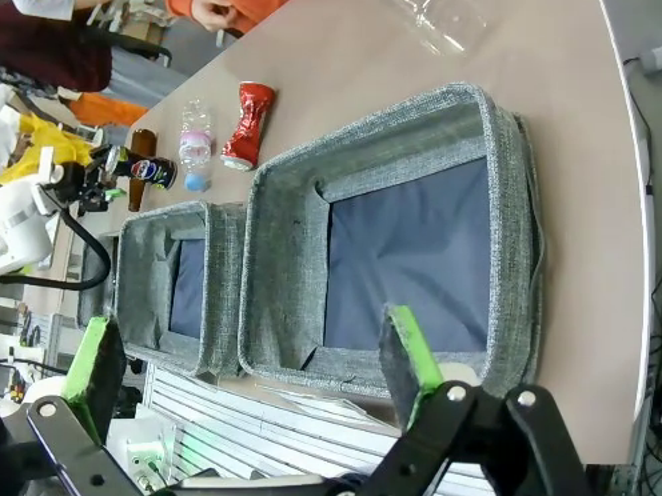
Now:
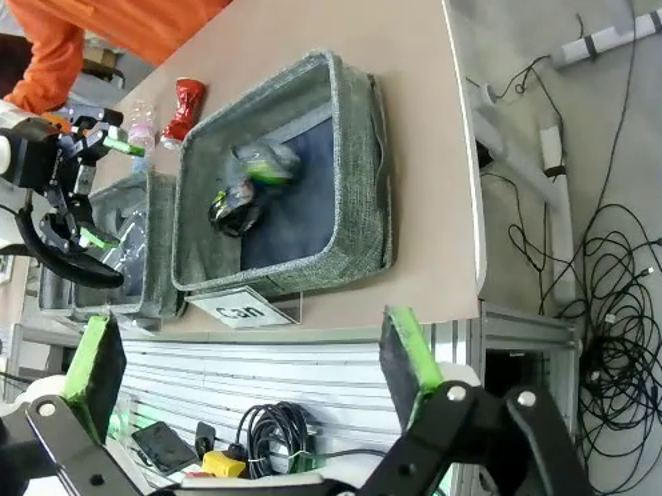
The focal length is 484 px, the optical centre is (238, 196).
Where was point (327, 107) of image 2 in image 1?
[452, 150]
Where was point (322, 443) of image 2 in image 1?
out of view
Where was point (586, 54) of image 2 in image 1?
out of view
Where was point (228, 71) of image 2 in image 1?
[307, 78]
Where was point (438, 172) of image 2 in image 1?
[603, 268]
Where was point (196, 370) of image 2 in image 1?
[252, 412]
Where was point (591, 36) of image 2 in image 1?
out of view
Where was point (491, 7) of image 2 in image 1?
hidden
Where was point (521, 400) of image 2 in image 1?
on the gripper
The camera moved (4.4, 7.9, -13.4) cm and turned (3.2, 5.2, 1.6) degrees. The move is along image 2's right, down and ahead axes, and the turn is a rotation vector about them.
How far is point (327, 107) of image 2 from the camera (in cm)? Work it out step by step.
Same point in image 1: (452, 150)
Lens distortion: too large to triangulate
Depth: about 54.0 cm
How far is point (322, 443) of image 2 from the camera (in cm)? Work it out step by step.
Same point in image 1: out of view, so can't triangulate
Depth: about 60.3 cm
